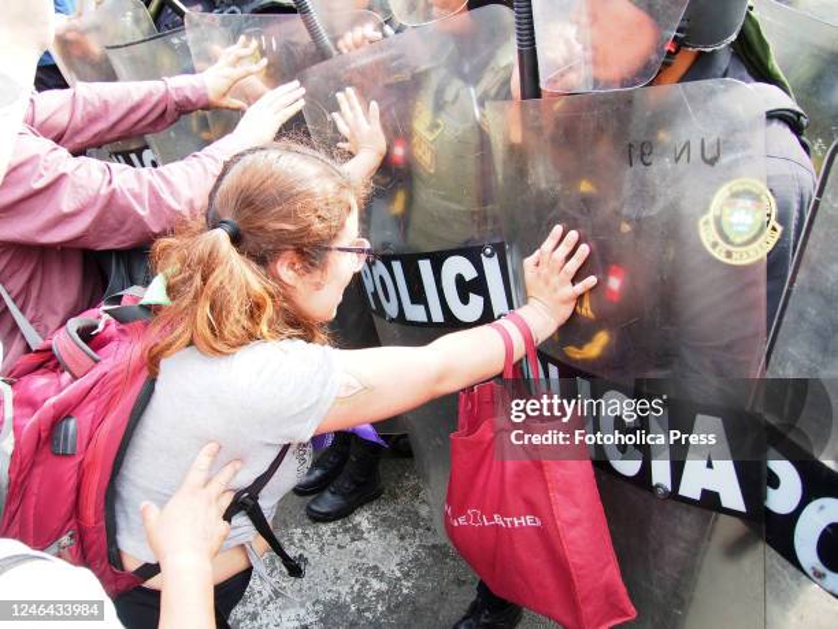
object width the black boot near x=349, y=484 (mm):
109
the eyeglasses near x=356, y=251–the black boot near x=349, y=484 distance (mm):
1155
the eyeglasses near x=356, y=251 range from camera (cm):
177.6
